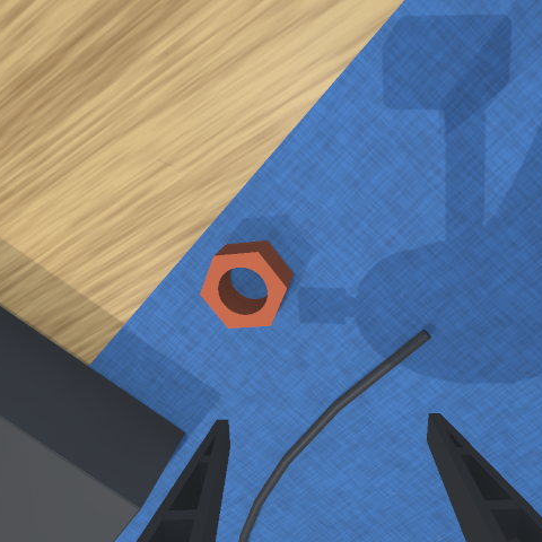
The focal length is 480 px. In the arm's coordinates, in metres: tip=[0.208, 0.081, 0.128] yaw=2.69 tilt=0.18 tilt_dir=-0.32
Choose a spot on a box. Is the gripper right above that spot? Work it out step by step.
Box: pixel (34, 433)
Going straight down, the gripper lands at: (349, 295)
Error right in the picture ≈ -0.150 m
Error up in the picture ≈ -0.056 m
Picture right, in the arm's axes = (cos(yaw), sin(yaw)) = (cos(2.69), sin(2.69)) = (-0.900, 0.436)
Picture up, in the arm's axes = (-sin(yaw), cos(yaw)) = (-0.436, -0.900)
Move = error right × picture right + error up × picture up = -0.150 × (-0.900, 0.436) + (-0.056) × (-0.436, -0.900) = (0.159, -0.015) m
New position = tip + move = (0.208, 0.081) + (0.159, -0.015) = (0.367, 0.066) m
Length of the move = √(0.159² + (-0.015)²) = 0.160 m
Lined up (within 0.02 m)? 0.160 ≥ 0.02, so no
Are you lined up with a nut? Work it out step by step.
Nut: pixel (232, 299)
Going straight down, the gripper lands at: (349, 295)
Error right in the picture ≈ -0.059 m
Error up in the picture ≈ -0.001 m
Picture right, in the arm's axes = (cos(yaw), sin(yaw)) = (cos(2.69), sin(2.69)) = (-0.900, 0.436)
Picture up, in the arm's axes = (-sin(yaw), cos(yaw)) = (-0.436, -0.900)
Move = error right × picture right + error up × picture up = -0.059 × (-0.900, 0.436) + (-0.001) × (-0.436, -0.900) = (0.054, -0.025) m
New position = tip + move = (0.208, 0.081) + (0.054, -0.025) = (0.262, 0.056) m
Length of the move = √(0.054² + (-0.025)²) = 0.060 m
Lined up (within 0.02 m)? 0.060 ≥ 0.02, so no
